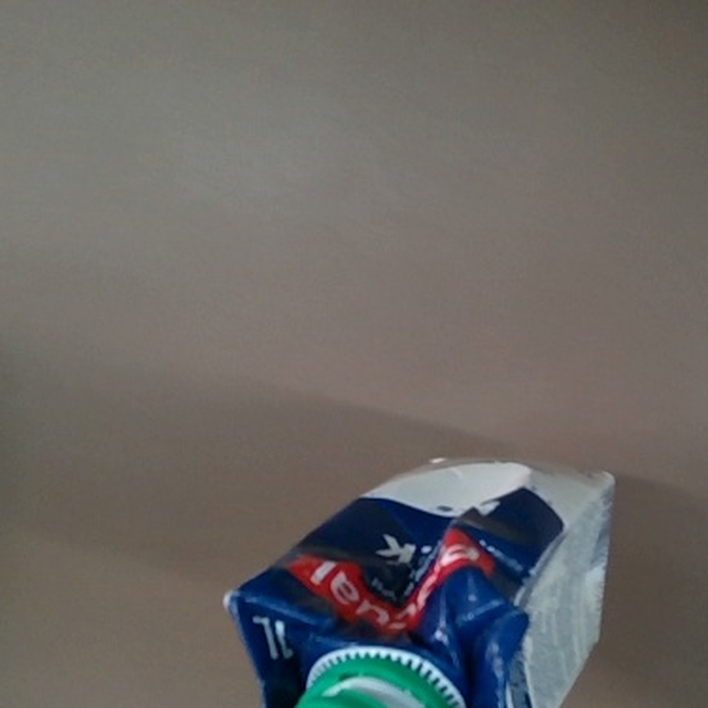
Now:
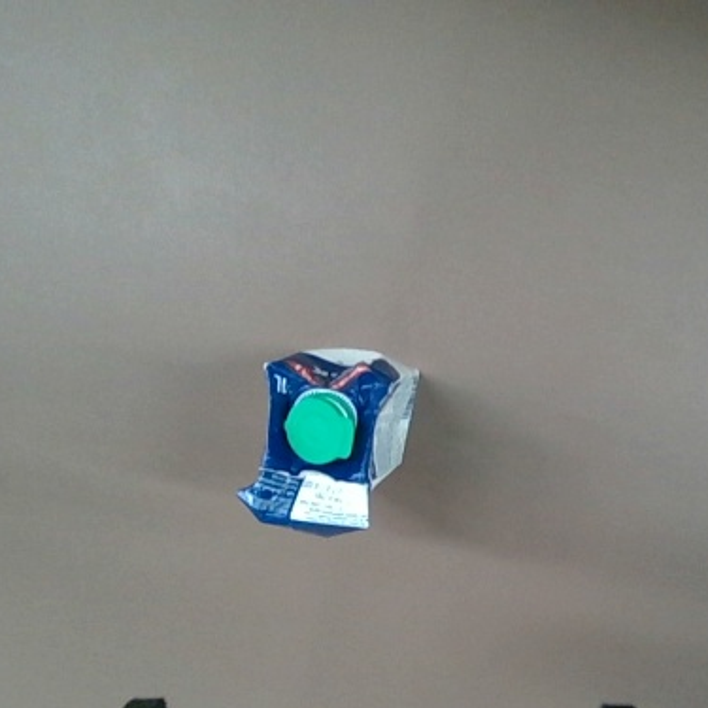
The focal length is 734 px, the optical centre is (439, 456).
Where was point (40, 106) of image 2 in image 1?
[219, 227]
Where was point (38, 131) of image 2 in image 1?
[215, 261]
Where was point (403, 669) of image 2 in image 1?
out of view
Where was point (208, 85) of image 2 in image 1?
[458, 199]
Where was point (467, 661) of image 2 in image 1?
out of view
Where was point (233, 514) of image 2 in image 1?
out of view
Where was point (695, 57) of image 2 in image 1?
out of view
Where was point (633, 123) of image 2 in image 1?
out of view
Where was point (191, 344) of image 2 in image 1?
hidden
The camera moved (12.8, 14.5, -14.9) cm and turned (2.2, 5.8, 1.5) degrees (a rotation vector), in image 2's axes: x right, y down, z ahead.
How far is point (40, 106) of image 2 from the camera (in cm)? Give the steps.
Same point in image 1: (219, 227)
Lens distortion: small
With the camera's turn undone = (219, 227) rotated by (-2.2, -5.8, -1.5) degrees = (132, 257)
Shift in y = 257 - 106 = 151 px
Pixels from centre = 257 - 456 = -199 px
Depth = (focal length · move down - pixels from centre · move ahead) / shift = (734 · 14.5 - (-199) · (-14.9)) / 151 = (10643 - 2965.1) / 151 = 7677.9 / 151 = 50.8 cm
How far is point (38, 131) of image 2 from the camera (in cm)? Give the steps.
Same point in image 1: (215, 261)
Lens distortion: small
With the camera's turn undone = (215, 261) rotated by (-2.2, -5.8, -1.5) degrees = (129, 291)
Shift in y = 291 - 131 = 160 px
Pixels from centre = 291 - 456 = -165 px
Depth = (focal length · move down - pixels from centre · move ahead) / shift = (734 · 14.5 - (-165) · (-14.9)) / 160 = (10643 - 2458.5) / 160 = 8184.5 / 160 = 51.2 cm
